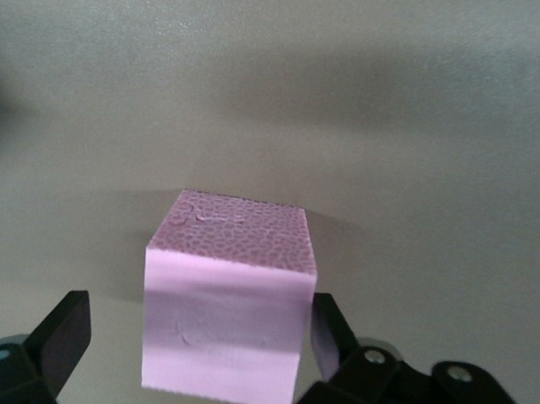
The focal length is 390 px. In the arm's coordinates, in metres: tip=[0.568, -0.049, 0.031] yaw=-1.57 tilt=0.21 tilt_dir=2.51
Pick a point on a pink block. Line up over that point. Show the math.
Pink block: pixel (229, 301)
Spot straight below the gripper: (200, 315)
Error right in the picture ≈ 0.015 m
Error up in the picture ≈ 0.022 m
Picture right, in the arm's axes = (cos(yaw), sin(yaw)) = (cos(-1.57), sin(-1.57)) = (0.001, -1.000)
Picture up, in the arm's axes = (-sin(yaw), cos(yaw)) = (1.000, 0.001)
Move = error right × picture right + error up × picture up = 0.015 × (0.001, -1.000) + 0.022 × (1.000, 0.001) = (0.022, -0.015) m
New position = tip + move = (0.568, -0.049) + (0.022, -0.015) = (0.590, -0.064) m
Distance to move = √(0.022² + (-0.015)²) = 0.027 m
Lined up before moving (within 0.02 m)? 0.027 ≥ 0.02, so no
